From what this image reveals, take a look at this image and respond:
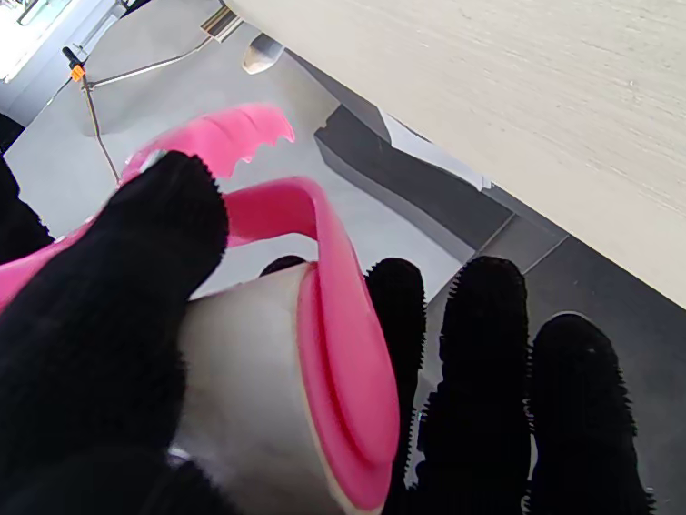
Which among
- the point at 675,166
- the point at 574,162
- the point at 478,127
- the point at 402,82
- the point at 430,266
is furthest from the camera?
the point at 430,266

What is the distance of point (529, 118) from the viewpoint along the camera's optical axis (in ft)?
1.160

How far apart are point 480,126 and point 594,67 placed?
0.166 meters

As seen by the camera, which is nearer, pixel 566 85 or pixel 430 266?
pixel 566 85

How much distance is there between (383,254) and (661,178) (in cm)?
37.4

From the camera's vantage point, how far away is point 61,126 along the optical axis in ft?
2.920

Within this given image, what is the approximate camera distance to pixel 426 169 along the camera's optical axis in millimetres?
690

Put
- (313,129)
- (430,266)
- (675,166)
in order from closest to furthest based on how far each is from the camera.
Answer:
(675,166) → (430,266) → (313,129)

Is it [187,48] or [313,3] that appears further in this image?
[187,48]

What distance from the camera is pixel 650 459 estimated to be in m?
0.425

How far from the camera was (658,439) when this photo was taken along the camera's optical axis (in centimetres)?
43.0

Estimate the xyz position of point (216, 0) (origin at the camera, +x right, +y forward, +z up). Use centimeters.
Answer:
(-22.5, 88.5, 45.4)

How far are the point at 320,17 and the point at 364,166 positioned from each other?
9.96 inches

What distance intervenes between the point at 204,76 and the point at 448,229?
1.697ft

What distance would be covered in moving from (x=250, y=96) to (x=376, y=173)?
0.896 ft

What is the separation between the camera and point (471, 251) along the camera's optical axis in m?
0.591

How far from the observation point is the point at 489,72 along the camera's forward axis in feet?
1.135

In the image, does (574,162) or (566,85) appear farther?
(574,162)

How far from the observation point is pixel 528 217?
0.579m

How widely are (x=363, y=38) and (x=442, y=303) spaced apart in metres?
0.289

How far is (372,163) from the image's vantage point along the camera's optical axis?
2.430 ft

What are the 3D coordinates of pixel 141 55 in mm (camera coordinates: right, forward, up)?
(-362, 882, 359)

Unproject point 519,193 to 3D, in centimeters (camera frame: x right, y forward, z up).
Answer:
(16.4, 47.7, 5.9)
